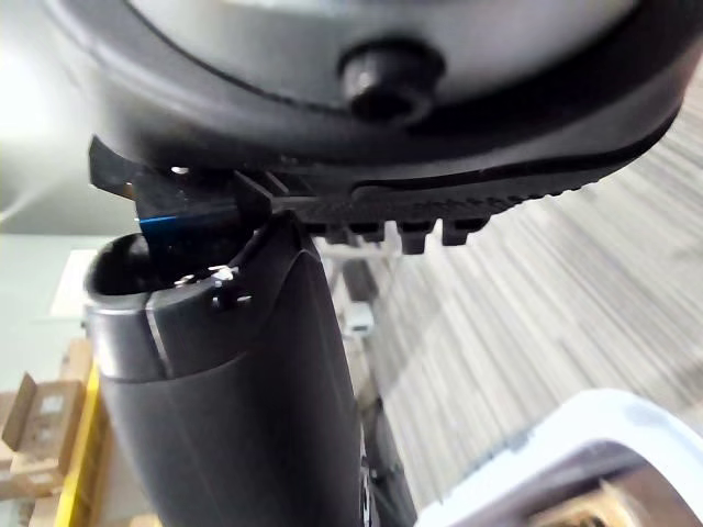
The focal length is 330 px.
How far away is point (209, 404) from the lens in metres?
0.054

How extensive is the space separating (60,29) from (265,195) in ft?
0.123

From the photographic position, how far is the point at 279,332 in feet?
0.199

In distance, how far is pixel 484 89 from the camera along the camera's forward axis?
49 millimetres

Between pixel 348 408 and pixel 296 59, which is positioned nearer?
pixel 296 59

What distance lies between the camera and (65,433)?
103.9cm

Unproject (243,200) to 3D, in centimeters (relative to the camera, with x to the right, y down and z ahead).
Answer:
(-2.1, -1.2, 6.0)

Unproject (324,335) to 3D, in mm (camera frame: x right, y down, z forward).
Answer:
(-8, 15, 73)

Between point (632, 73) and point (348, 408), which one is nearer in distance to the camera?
point (632, 73)

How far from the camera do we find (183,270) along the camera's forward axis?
0.064m

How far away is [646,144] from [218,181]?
0.261ft

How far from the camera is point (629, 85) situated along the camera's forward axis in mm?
48

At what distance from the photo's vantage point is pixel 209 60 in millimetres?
46

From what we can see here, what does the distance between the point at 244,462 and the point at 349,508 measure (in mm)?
38

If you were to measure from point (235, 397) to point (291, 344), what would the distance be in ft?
0.043

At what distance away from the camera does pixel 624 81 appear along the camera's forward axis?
4.8 cm

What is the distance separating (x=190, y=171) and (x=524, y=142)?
0.193ft

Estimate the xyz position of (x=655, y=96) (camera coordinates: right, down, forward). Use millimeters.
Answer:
(46, -27, 51)

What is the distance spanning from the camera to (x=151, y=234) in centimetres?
6.0

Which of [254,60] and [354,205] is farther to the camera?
[354,205]
